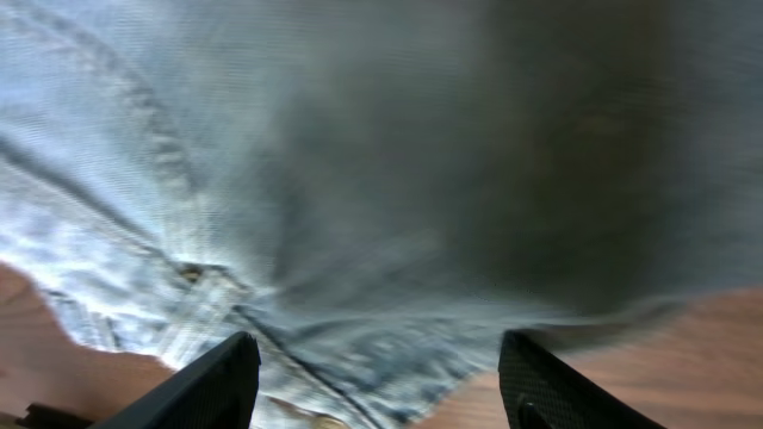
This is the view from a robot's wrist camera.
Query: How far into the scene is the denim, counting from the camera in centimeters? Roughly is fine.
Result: 8 centimetres
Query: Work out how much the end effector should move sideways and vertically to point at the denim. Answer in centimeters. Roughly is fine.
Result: right by 1 centimetre, up by 4 centimetres
